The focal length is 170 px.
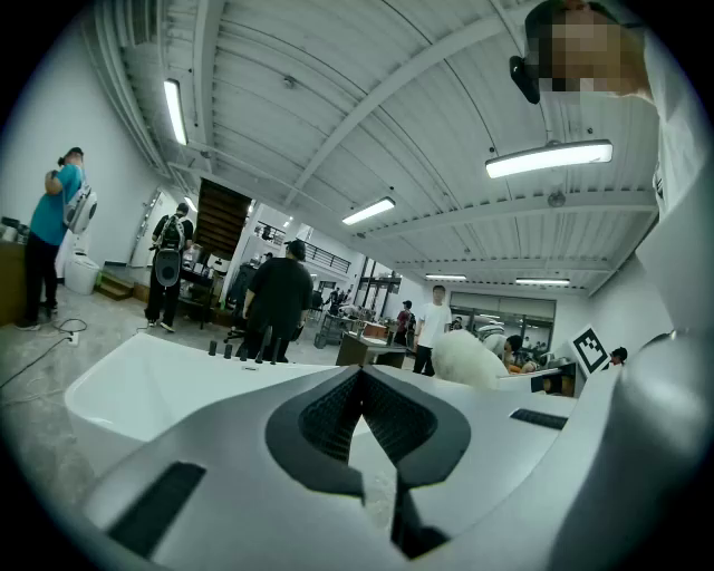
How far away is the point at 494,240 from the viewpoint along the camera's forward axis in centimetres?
263.4

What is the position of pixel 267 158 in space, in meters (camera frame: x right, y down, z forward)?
(-1.452, -1.974, 2.098)

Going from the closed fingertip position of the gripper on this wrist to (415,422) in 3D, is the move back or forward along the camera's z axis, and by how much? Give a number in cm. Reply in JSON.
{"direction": "back", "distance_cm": 4.8}

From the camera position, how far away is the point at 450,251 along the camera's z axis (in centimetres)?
364.0

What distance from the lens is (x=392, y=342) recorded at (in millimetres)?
2055

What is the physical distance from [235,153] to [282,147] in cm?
96.8

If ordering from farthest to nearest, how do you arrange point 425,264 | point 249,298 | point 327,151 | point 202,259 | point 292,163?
point 425,264 > point 202,259 > point 292,163 > point 327,151 > point 249,298

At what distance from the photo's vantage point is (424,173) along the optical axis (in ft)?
6.022

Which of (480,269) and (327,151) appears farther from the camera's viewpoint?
(480,269)

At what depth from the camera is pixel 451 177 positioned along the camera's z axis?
1.746 m

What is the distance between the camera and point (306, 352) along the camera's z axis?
2967 mm

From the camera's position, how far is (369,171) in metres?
2.070

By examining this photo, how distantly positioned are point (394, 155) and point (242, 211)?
144.37 inches

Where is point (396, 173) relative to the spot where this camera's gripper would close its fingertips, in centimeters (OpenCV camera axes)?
(48.6, -152.7, 187.1)

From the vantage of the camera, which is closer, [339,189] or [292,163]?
[292,163]

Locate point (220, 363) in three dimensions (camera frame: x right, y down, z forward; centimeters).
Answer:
(-81.7, 46.6, 77.1)

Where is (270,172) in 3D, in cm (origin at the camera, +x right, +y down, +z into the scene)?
(-154.4, -194.6, 241.7)

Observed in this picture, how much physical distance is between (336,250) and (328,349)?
322.2 cm

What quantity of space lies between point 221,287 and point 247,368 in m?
2.854

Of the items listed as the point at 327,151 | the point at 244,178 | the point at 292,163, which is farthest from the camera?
the point at 244,178

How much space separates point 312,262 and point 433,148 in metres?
4.132

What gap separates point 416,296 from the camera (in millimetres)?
4733

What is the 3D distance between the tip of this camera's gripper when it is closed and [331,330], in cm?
428.9

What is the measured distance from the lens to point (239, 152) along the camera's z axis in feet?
6.367

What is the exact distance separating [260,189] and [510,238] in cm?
482.7

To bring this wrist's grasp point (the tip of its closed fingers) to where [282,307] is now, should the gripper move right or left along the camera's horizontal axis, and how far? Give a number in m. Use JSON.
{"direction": "left", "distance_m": 0.651}
